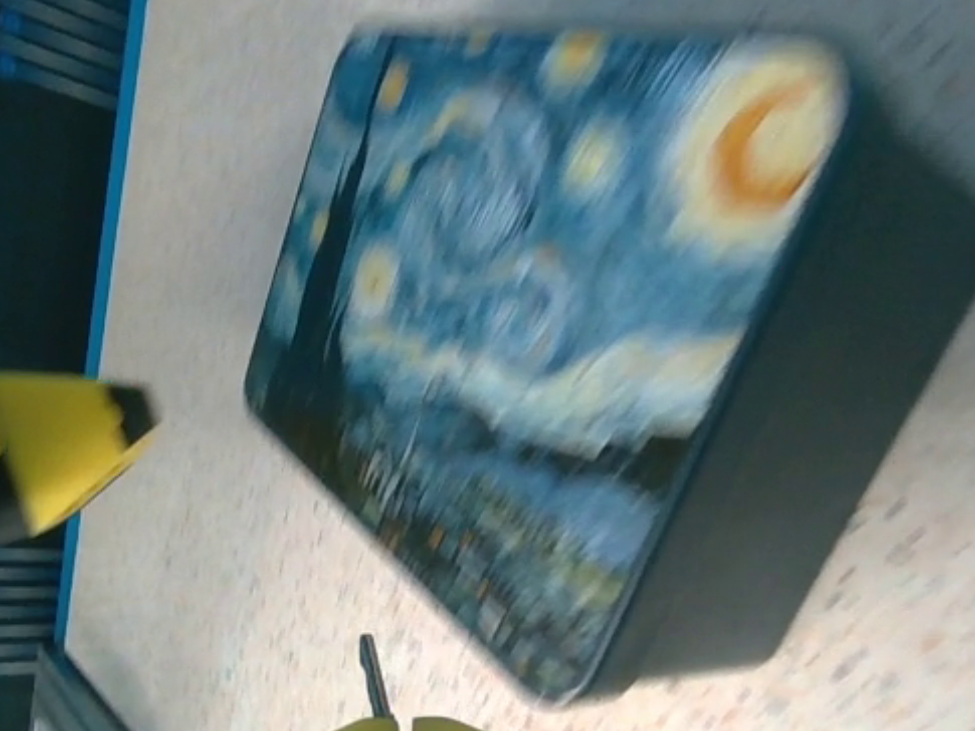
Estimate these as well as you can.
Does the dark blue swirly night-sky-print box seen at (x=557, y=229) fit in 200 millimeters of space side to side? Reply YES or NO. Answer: YES.
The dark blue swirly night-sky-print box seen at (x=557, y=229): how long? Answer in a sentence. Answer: The object referred to as the dark blue swirly night-sky-print box seen at (x=557, y=229) is roughly 183 millimeters long.
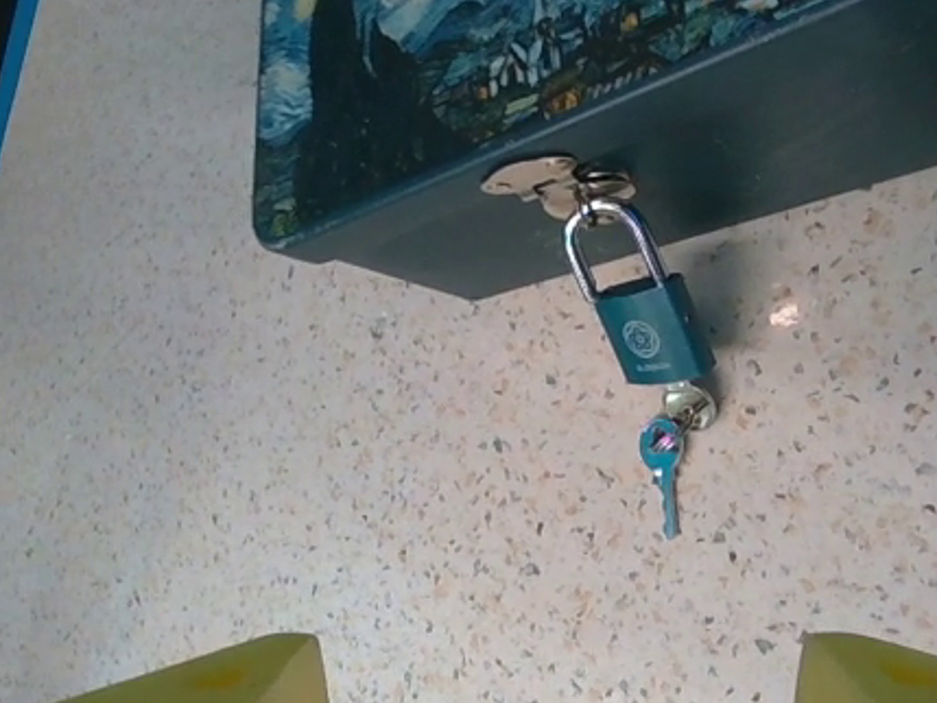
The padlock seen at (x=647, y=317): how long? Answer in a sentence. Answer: The object referred to as the padlock seen at (x=647, y=317) is roughly 48 millimeters long.
